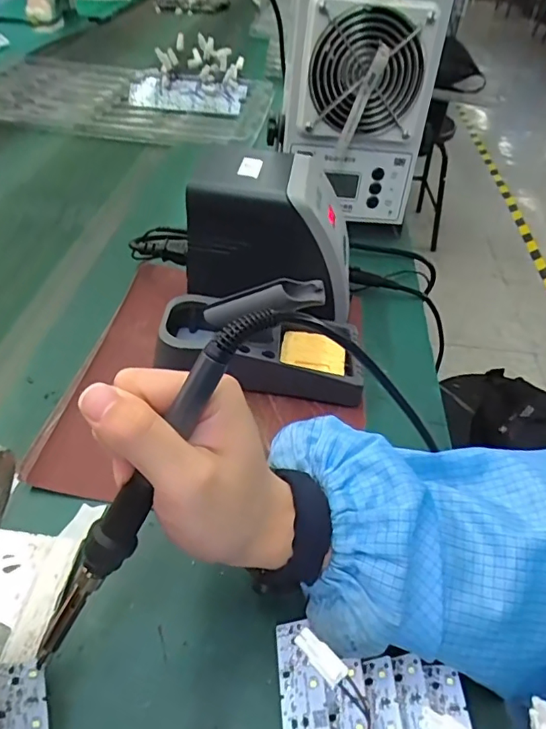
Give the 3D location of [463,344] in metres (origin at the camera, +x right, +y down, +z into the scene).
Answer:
(0.629, -0.064, 1.720)

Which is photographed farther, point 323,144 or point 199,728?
point 323,144

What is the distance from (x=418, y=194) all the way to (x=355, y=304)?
2.135 metres

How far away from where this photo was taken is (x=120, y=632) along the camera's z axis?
287 mm

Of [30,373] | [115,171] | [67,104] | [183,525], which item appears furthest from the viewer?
[67,104]

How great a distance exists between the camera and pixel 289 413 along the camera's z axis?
1.384 feet

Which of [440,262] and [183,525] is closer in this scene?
[183,525]

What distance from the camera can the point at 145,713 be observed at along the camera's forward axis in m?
0.260

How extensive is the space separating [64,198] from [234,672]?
0.599 m

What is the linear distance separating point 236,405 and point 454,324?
1.635m

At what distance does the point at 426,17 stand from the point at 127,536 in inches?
21.58

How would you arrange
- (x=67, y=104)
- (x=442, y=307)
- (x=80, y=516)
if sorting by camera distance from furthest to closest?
(x=442, y=307) > (x=67, y=104) > (x=80, y=516)

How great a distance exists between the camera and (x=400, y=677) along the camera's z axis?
0.891 feet

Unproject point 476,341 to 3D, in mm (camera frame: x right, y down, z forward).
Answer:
(679, -78, 1738)

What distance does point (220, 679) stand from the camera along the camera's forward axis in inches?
10.76

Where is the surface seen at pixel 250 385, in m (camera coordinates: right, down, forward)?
(-0.018, 0.017, 0.428)

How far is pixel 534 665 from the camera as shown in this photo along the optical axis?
279 mm

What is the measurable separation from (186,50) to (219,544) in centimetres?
109.1

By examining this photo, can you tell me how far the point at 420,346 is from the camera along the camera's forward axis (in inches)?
19.57

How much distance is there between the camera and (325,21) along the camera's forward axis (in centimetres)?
52.3

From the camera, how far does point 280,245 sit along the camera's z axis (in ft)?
1.479
